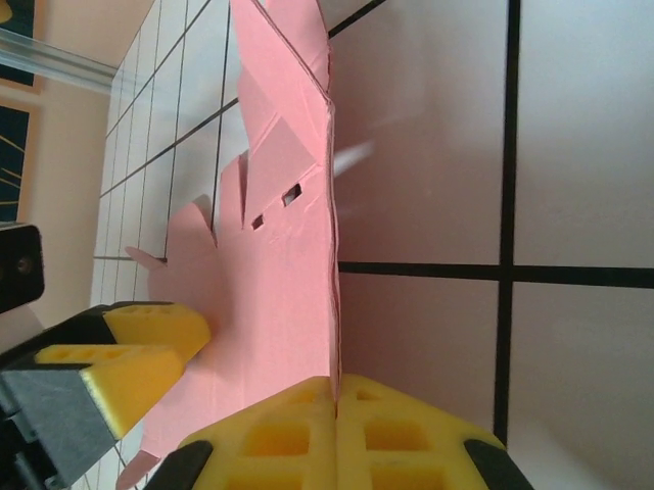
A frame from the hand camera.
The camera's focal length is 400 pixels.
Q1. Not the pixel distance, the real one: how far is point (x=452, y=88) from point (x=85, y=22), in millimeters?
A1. 670

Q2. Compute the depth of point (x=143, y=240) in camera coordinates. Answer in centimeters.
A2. 40.3

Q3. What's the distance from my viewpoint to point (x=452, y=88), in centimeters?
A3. 12.0

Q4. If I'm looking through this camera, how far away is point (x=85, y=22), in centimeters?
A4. 58.5

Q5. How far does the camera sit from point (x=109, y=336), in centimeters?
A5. 23.2

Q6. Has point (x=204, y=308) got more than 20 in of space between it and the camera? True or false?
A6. false

